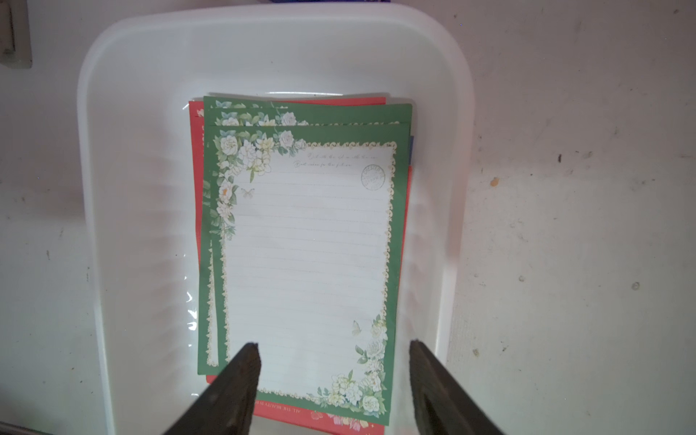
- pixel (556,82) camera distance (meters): 0.178
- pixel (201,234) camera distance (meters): 0.238
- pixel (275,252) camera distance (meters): 0.229
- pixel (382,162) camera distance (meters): 0.200
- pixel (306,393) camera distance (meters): 0.241
